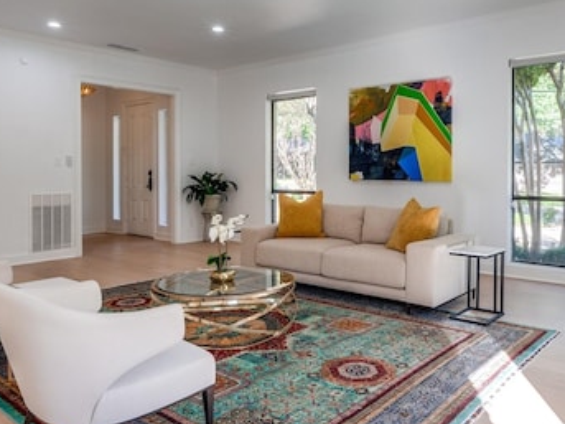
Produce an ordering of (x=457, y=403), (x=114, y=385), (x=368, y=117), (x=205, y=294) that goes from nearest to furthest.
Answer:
(x=114, y=385) < (x=457, y=403) < (x=205, y=294) < (x=368, y=117)

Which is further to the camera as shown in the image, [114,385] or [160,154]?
[160,154]

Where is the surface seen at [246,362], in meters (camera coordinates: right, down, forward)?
(-0.20, 0.91, 3.10)

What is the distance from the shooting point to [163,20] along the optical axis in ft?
18.2

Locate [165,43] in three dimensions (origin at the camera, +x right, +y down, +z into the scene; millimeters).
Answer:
(-1519, -2236, 6609)

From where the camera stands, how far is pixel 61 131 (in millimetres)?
6796

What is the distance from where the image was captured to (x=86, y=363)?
1861mm

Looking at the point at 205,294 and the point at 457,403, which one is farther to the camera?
the point at 205,294

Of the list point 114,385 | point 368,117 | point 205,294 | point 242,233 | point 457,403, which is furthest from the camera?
point 368,117

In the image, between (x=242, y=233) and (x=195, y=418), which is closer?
(x=195, y=418)

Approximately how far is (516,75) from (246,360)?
410 centimetres

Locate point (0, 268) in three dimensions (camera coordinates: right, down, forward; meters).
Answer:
(-1.66, 0.33, 3.20)

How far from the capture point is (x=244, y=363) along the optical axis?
10.1ft

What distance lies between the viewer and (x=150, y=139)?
8925 mm

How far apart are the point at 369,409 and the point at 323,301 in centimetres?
197

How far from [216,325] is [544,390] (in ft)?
6.61

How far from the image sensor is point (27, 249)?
6657 mm

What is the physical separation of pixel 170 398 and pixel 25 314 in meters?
0.64

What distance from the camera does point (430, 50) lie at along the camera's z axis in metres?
5.55

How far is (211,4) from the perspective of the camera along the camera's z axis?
4.95 metres

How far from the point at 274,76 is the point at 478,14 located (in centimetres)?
334

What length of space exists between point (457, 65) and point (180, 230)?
196 inches

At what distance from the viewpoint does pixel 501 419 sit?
7.40 feet
